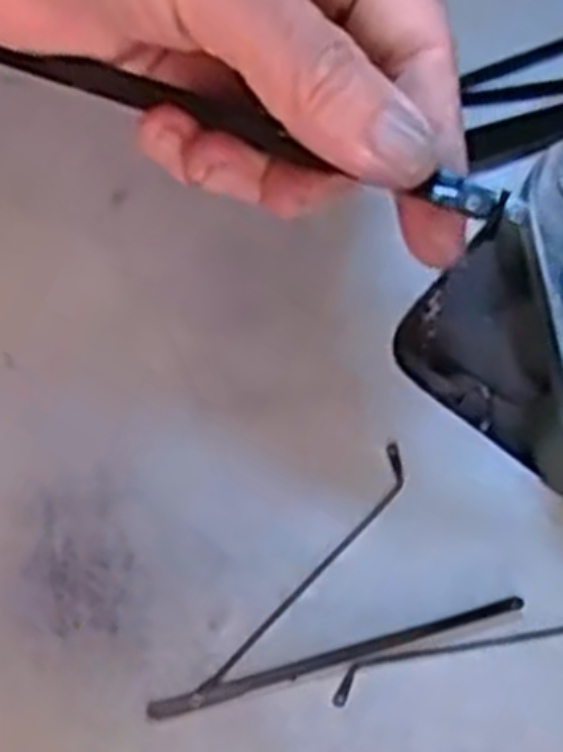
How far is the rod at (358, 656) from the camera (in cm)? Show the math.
Edge pixels: (147, 713), (522, 604)
Actual span ≈ 9.9 cm
Apparent span = √((522 - 147)² + (713 - 604)²) = 391 px
Focal length ≈ 1180 px
Distance = focal length · actual span / apparent span = 1180 · 9.9 / 391 = 29.9 cm
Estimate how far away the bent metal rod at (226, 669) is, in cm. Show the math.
Edge pixels: (402, 459), (161, 719)
Actual span ≈ 9.1 cm
Apparent span = √((402 - 161)² + (719 - 459)²) = 355 px
Distance = focal length · actual span / apparent span = 1180 · 9.1 / 355 = 30.2 cm
